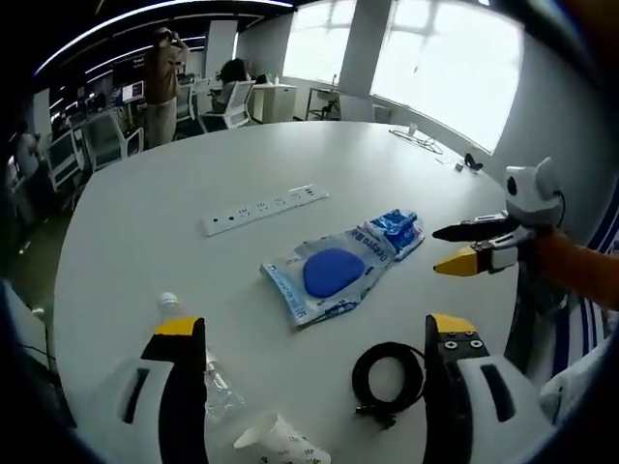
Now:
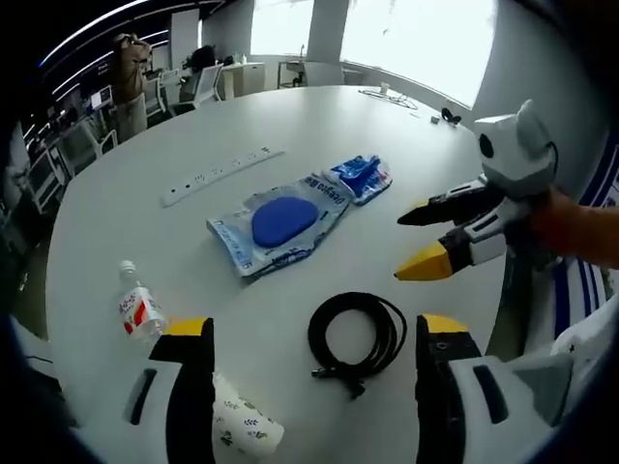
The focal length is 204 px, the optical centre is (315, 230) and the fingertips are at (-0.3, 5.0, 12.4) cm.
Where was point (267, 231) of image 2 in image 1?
[319, 282]
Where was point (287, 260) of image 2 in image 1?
[337, 311]
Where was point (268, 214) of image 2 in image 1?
[319, 264]
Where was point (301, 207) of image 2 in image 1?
[348, 260]
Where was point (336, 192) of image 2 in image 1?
[380, 249]
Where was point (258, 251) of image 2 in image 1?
[311, 301]
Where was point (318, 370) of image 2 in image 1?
[361, 407]
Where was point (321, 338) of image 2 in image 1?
[364, 380]
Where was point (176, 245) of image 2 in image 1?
[222, 281]
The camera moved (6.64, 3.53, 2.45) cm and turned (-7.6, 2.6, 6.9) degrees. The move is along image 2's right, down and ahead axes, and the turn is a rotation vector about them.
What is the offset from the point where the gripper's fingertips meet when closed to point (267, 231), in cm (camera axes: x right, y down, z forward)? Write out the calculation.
Match in image 1: (319, 282)
Lens distortion: small
Without the rotation = (319, 282) rotated by (7.6, -2.6, -6.9) degrees = (314, 254)
Disparity in x = 314 - 267 = 47 px
Pixels from centre = 314 - 315 = -1 px
Depth = (focal length * move right - pixels from centre * move ahead) / disparity = (204 * 6.64 - (-1) * 2.45) / 47 = (1354.56 - (-2.45)) / 47 = 1357.01 / 47 = 28.9 cm
Right of the camera = (x - centre x) * depth / focal length = (267 - 315) * 28.9 / 204 = -6.8 cm
Down from the camera = (y - centre y) * depth / focal length = (231 - 230) * 28.9 / 204 = 0.1 cm
From the fingertips = (right, down, depth) - fingertips = (-6.8, 0.1, 28.9) - (-0.3, 5.0, 12.4) = (-6.5, -4.9, 16.5) cm
Would the fingertips close on that exact spot? no
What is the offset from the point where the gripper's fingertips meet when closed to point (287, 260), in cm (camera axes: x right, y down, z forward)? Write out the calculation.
Match in image 1: (337, 311)
Lens distortion: small
Without the rotation = (337, 311) rotated by (7.6, -2.6, -6.9) degrees = (335, 278)
Disparity in x = 335 - 287 = 48 px
Pixels from centre = 335 - 315 = 20 px
Depth = (focal length * move right - pixels from centre * move ahead) / disparity = (204 * 6.64 - 20 * 2.45) / 48 = (1354.56 - 49) / 48 = 1305.56 / 48 = 27.2 cm
Right of the camera = (x - centre x) * depth / focal length = (287 - 315) * 27.2 / 204 = -3.7 cm
Down from the camera = (y - centre y) * depth / focal length = (260 - 230) * 27.2 / 204 = 4.0 cm
From the fingertips = (right, down, depth) - fingertips = (-3.7, 4.0, 27.2) - (-0.3, 5.0, 12.4) = (-3.4, -1.0, 14.8) cm
Would the fingertips close on that exact spot? no
